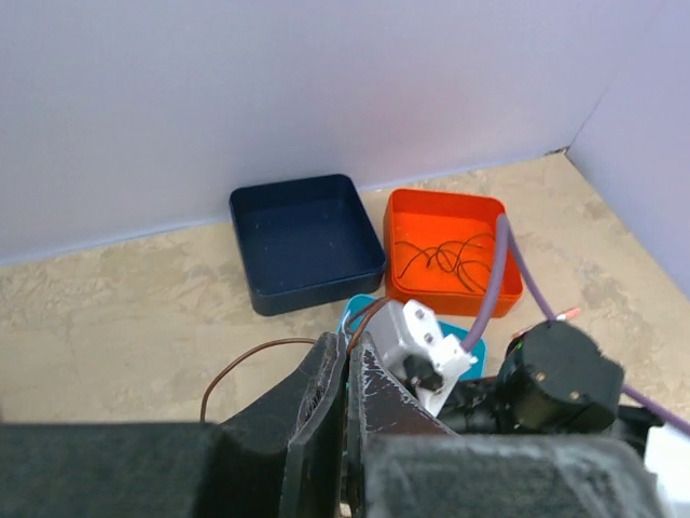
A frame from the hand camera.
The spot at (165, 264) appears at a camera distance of 0.65m.
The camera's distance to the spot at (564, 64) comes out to 0.72m.
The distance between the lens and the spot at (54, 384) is 0.54m.
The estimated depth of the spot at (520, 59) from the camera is 0.67m.
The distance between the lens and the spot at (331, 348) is 0.12m.
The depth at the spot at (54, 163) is 0.55m.
